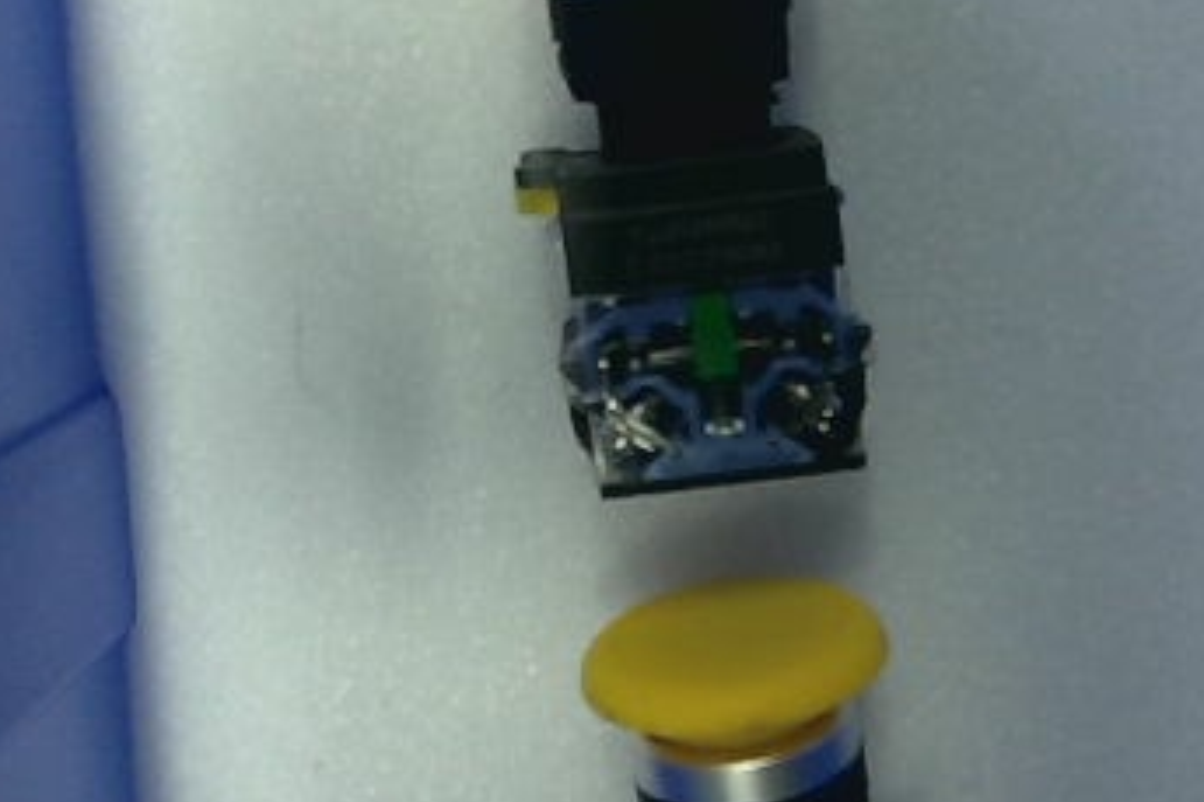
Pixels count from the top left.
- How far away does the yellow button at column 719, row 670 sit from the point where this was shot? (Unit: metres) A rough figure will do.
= 0.20
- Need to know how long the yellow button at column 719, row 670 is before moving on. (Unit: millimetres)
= 37
